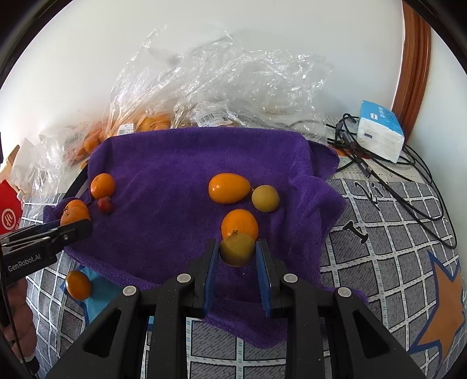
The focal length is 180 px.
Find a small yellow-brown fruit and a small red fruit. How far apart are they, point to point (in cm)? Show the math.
Small yellow-brown fruit: at (265, 198), depth ~ 16.5 cm
Small red fruit: at (104, 203), depth ~ 17.9 cm
Gap in the image plane ~ 19.0 cm
Depth gap = 17.9 - 16.5 = 1.4 cm
Total distance = sqrt(gap in the image plane**2 + depth gap**2) = sqrt(19.0**2 + 1.4**2) = 19.1 cm
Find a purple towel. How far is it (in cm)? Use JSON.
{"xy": [163, 221], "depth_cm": 17.9}
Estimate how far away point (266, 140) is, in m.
0.218
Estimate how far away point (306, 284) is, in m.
0.071
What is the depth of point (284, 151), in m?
0.215
